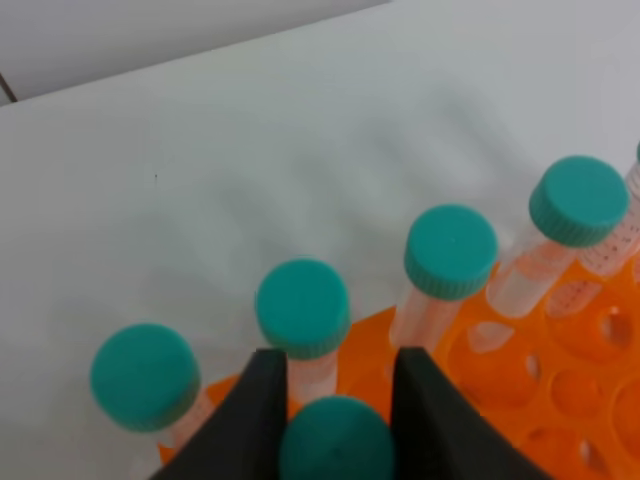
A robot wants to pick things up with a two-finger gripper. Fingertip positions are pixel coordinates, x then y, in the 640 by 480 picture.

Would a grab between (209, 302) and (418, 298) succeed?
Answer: No

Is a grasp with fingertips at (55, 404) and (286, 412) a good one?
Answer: Yes

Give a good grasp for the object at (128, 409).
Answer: [[94, 470], [239, 352]]

